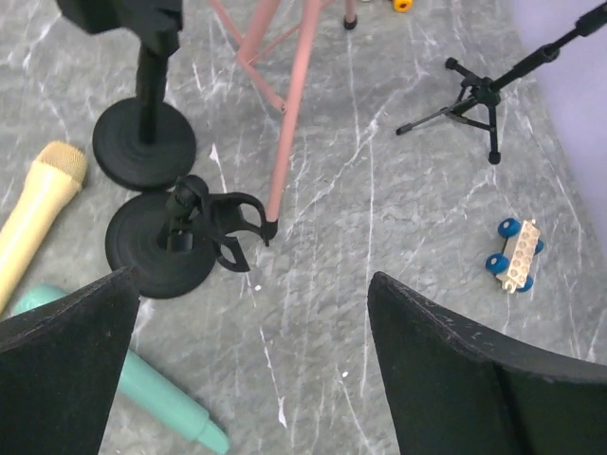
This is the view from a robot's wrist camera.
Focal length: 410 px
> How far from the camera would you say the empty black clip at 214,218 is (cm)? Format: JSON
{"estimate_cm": 26}
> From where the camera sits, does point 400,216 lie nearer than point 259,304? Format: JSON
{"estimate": false}
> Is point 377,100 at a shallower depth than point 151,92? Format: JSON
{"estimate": false}
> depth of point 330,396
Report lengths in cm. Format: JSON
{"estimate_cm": 46}
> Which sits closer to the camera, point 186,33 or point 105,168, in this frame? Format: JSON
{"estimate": "point 105,168"}
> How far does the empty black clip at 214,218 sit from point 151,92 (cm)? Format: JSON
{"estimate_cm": 14}
